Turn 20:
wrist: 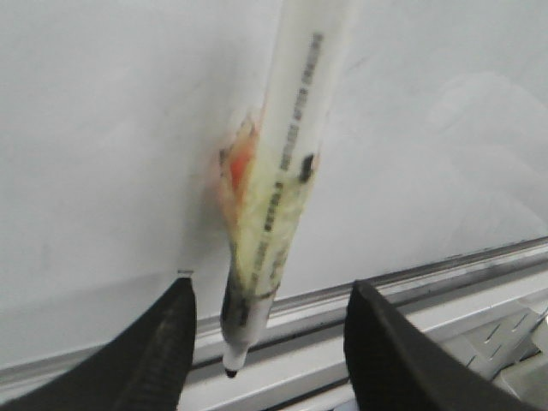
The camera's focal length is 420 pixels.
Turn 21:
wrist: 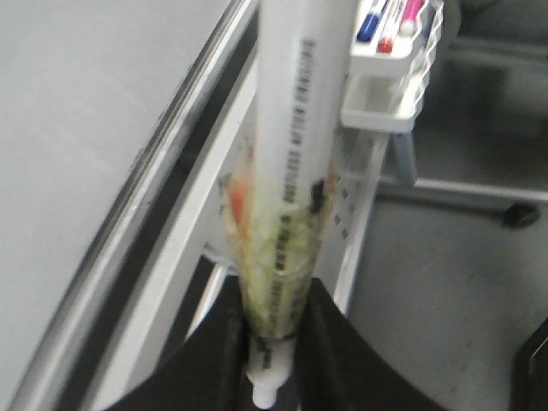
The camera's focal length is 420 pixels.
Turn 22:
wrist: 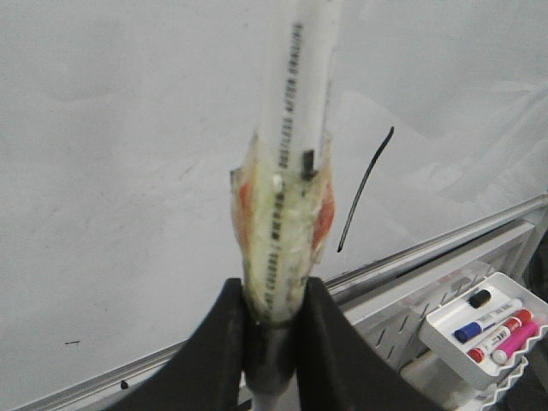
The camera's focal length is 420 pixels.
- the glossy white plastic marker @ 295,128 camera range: 3.4in
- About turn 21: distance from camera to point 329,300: 3.9in
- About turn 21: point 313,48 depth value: 2.2in
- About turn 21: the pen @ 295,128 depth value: 2.5in
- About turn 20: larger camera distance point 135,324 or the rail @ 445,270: the rail @ 445,270
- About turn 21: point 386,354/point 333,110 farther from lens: point 386,354
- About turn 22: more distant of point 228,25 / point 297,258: point 228,25
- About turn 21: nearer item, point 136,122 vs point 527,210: point 136,122
